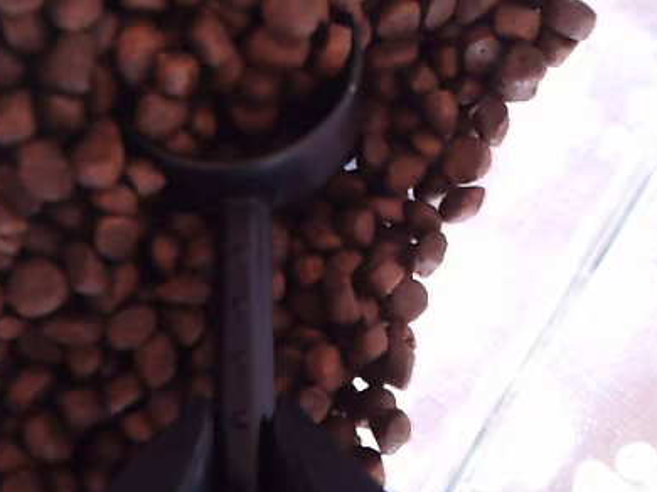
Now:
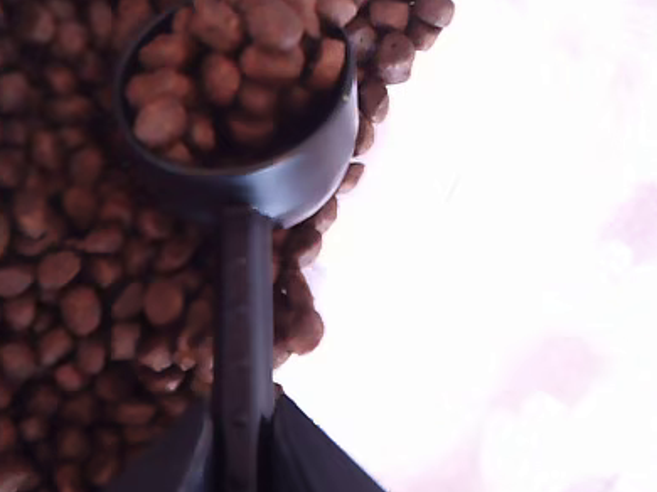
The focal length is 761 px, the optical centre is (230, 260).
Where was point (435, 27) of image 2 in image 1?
[570, 40]
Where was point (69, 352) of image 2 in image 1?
[140, 401]
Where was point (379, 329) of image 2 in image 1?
[468, 367]
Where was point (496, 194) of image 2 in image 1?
[608, 222]
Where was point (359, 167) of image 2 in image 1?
[477, 195]
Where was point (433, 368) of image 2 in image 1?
[524, 411]
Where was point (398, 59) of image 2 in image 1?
[527, 75]
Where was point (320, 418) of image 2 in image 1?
[397, 461]
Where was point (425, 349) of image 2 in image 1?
[516, 391]
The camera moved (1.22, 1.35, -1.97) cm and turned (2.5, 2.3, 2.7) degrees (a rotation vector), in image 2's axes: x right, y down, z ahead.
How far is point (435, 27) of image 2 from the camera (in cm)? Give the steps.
Same point in image 1: (570, 40)
Lens distortion: small
Without the rotation = (570, 40) rotated by (-2.5, -2.3, -2.7) degrees = (521, 64)
Parallax in x = 521 - 435 = 86 px
Pixels from centre = 521 - 230 = 291 px
Depth = (focal length * move right - pixels from centre * move ahead) / parallax = (761 * 1.22 - 291 * (-1.97)) / 86 = (928.42 - (-573.27)) / 86 = 1501.69 / 86 = 17.5 cm
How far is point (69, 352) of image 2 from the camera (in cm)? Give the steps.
Same point in image 1: (140, 401)
Lens distortion: small
Without the rotation = (140, 401) rotated by (-2.5, -2.3, -2.7) degrees = (116, 441)
Parallax in y = 441 - 352 = 89 px
Pixels from centre = 441 - 260 = 181 px
Depth = (focal length * move down - pixels from centre * move ahead) / parallax = (761 * 1.35 - 181 * (-1.97)) / 89 = (1027.35 - (-356.57)) / 89 = 1383.92 / 89 = 15.5 cm
